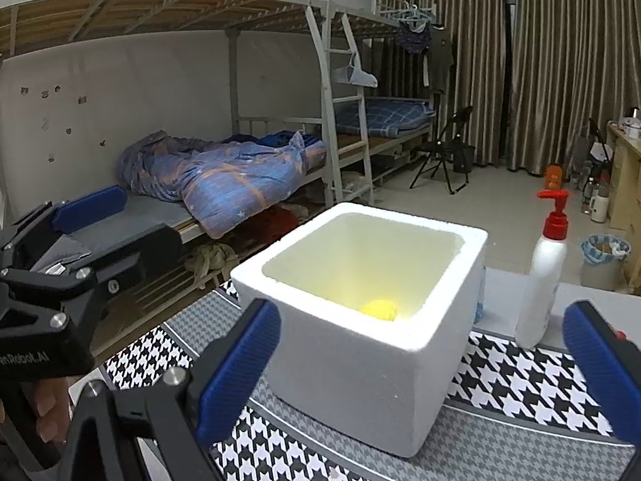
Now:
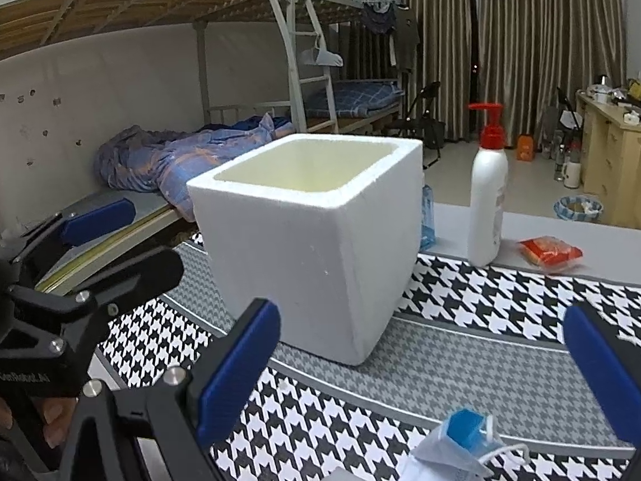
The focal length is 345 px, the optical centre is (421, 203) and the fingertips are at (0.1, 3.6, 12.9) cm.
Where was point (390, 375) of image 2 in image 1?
[442, 467]
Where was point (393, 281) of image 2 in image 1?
[449, 375]
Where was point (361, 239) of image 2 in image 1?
[431, 361]
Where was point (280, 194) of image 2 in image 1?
[349, 318]
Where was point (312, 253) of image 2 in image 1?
[383, 380]
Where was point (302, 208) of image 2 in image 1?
[377, 344]
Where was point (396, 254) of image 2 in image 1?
[454, 351]
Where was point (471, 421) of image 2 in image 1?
out of view
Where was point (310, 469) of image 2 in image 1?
out of view
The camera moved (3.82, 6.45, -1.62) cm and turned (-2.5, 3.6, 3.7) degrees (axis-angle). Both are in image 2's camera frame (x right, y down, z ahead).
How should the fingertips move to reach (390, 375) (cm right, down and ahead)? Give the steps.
In image 1: (442, 467)
Lens distortion: too large to triangulate
Depth by eye ≈ 23.2 cm
Right of the camera ≈ -2.3 cm
Down from the camera ≈ 12.7 cm
Offset = (right, down, depth) - fingertips = (-2.3, 12.7, 23.2) - (0.1, 3.6, 12.9) = (-2.4, 9.1, 10.3) cm
Between the fingers? no
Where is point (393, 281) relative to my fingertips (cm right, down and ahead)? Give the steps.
In image 1: (449, 375)
Lens distortion: too large to triangulate
Depth by eye ≈ 28.6 cm
Right of the camera ≈ -2.4 cm
Down from the camera ≈ 6.6 cm
Offset = (right, down, depth) - fingertips = (-2.4, 6.6, 28.6) - (0.1, 3.6, 12.9) = (-2.5, 3.0, 15.7) cm
Between the fingers? no
